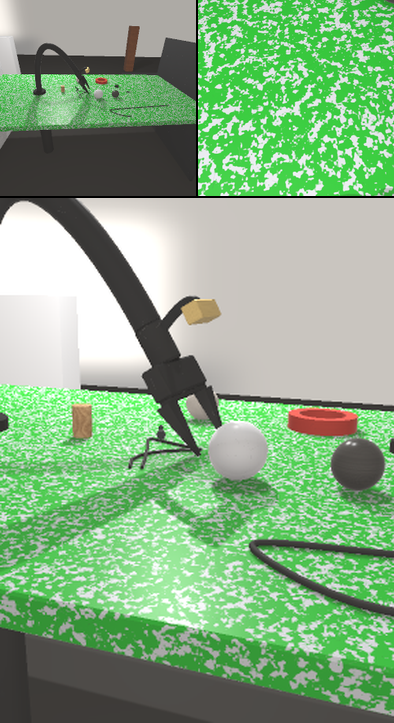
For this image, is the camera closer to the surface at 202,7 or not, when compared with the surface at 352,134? no
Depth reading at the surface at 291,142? 180 millimeters
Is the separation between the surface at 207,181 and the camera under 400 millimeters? yes
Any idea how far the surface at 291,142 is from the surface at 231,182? 48 millimeters
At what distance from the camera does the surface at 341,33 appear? 224 millimeters
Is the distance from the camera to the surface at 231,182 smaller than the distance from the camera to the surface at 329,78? yes
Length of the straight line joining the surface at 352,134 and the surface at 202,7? 197 millimeters
